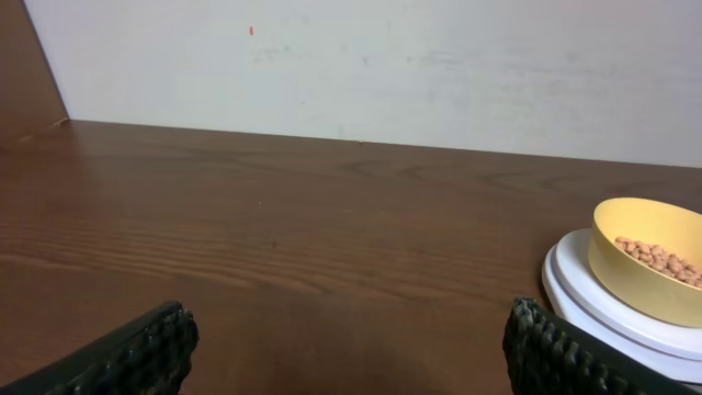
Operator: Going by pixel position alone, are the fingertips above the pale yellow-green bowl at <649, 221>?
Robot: No
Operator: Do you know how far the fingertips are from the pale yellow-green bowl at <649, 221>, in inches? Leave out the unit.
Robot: 14.2
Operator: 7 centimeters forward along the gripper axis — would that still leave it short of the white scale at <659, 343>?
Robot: Yes
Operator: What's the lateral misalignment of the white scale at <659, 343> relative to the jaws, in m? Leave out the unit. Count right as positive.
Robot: 0.223
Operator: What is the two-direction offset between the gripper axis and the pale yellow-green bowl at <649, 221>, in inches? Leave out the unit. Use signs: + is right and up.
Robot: [10.8, -3.6]
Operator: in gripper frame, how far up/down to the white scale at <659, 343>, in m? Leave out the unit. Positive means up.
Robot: -0.136
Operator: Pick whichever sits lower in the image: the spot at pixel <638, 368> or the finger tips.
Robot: The spot at pixel <638, 368>
